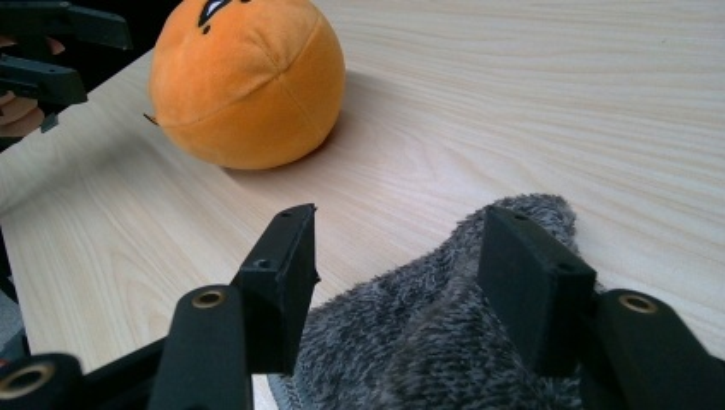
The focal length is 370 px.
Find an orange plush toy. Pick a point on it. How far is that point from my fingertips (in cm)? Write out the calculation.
Where the fingertips would meet: pixel (391, 226), depth ≈ 11.2 cm
Orange plush toy: pixel (248, 79), depth ≈ 20.0 cm
Ahead = object depth - fingertip depth = 20.0 - 11.2 = 8.8 cm
Right of the fingertips ≈ -7.0 cm
Down from the fingertips ≈ -7.4 cm
Straight-line distance = √(ahead² + right² + down²) = √(8.8² + (-7.0)² + (-7.4)²) = 13.5 cm
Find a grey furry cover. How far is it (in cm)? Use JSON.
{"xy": [406, 347], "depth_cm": 11.3}
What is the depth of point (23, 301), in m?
0.267
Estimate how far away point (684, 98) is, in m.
0.194
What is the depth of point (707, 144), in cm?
17.4
